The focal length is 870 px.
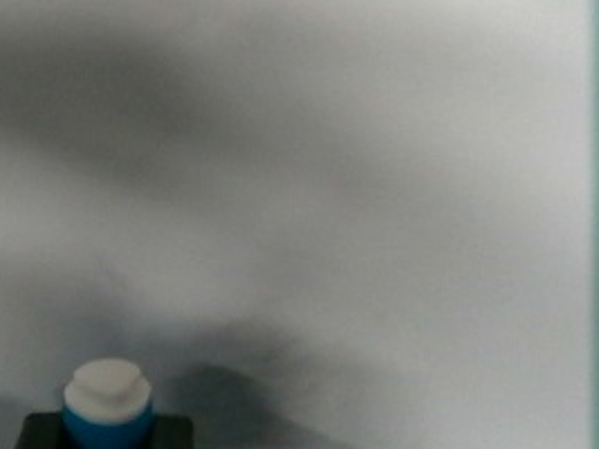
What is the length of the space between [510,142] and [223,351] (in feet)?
0.23

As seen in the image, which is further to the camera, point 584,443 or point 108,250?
point 584,443

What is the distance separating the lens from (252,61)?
161mm

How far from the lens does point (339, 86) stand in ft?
0.54

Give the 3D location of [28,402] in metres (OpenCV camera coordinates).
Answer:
(-0.055, 0.036, 0.174)

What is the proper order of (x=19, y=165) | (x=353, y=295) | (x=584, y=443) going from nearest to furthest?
(x=19, y=165), (x=353, y=295), (x=584, y=443)

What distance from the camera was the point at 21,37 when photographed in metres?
0.15

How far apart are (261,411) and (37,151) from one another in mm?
71

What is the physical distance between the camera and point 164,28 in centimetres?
15.6

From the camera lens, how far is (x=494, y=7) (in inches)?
6.54

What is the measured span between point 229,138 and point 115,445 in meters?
0.06

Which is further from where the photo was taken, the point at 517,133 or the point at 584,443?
the point at 584,443

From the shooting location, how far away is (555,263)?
185 millimetres

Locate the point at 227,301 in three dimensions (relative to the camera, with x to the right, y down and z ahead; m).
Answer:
(-0.015, 0.015, 0.175)

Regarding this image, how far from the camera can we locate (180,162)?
6.47 inches

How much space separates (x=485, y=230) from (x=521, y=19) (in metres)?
0.04

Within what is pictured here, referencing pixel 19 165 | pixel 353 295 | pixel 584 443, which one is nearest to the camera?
pixel 19 165

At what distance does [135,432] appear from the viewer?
0.15 meters

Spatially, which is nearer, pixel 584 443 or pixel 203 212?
pixel 203 212

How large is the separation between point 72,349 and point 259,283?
0.04 m

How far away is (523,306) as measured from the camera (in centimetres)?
18.6

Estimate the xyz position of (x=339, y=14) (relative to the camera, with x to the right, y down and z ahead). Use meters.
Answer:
(0.007, -0.039, 0.161)
